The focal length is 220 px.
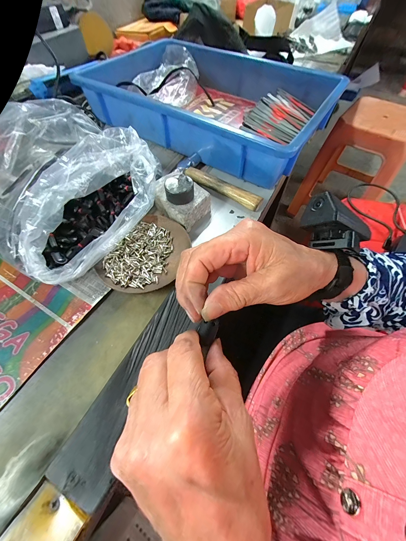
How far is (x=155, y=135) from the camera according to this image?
404mm

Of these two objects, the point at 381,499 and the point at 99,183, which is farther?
the point at 99,183

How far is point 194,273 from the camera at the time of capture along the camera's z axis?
0.157 m

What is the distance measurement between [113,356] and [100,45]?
0.701m

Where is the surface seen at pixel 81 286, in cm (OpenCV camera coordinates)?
(-14.2, 1.9, 26.0)

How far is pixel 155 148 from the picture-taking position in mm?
415

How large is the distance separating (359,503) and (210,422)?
124mm

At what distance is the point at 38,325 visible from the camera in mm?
237

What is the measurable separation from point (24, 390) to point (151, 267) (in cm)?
16.5

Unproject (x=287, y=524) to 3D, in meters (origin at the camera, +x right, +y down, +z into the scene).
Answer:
(0.063, 0.189, 0.167)

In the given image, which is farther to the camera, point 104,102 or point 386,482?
point 104,102

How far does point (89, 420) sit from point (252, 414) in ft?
0.604

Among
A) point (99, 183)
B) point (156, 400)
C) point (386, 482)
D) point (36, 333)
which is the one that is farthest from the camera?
point (99, 183)

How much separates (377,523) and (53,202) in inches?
14.82

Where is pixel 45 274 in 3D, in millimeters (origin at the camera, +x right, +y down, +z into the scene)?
(-165, 4, 234)

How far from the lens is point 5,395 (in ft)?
0.665

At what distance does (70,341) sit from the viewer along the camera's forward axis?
0.746 feet

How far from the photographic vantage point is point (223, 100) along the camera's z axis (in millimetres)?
517

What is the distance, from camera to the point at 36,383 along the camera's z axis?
0.208 meters

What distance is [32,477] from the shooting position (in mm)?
171

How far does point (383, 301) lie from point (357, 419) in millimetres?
123

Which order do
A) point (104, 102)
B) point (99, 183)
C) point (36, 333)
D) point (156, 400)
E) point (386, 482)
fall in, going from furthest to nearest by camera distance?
1. point (104, 102)
2. point (99, 183)
3. point (36, 333)
4. point (386, 482)
5. point (156, 400)

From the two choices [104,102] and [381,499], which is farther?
[104,102]
